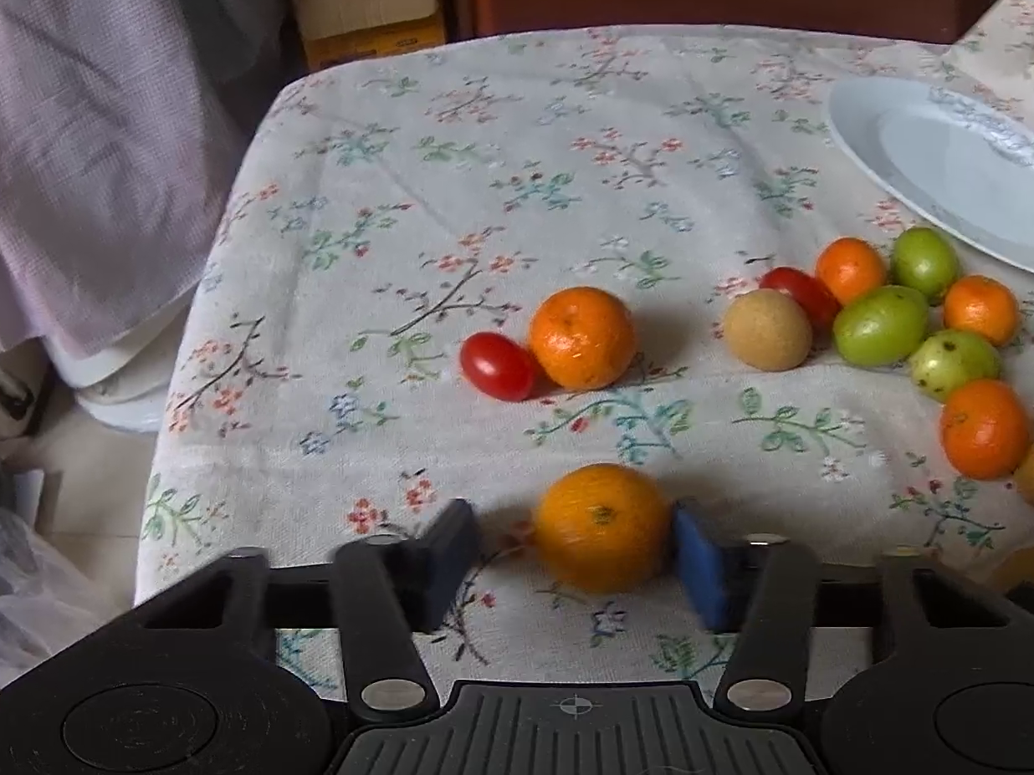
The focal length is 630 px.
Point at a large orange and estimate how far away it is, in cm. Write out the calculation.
Location: (583, 338)
Edges: (530, 346), (634, 331)
Span in pixels = √((634 - 530)² + (346 - 331)²) = 105 px
Actual span ≈ 3.3 cm
Depth = focal length × actual span / span in pixels = 630 × 3.3 / 105 = 19.8 cm
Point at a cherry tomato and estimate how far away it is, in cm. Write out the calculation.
Location: (499, 368)
Edges: (461, 348), (534, 384)
Span in pixels = √((534 - 461)² + (384 - 348)²) = 81 px
Actual span ≈ 2.6 cm
Depth = focal length × actual span / span in pixels = 630 × 2.6 / 81 = 20.2 cm
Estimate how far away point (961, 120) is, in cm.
34.6
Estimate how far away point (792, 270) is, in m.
0.220
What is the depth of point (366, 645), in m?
0.069
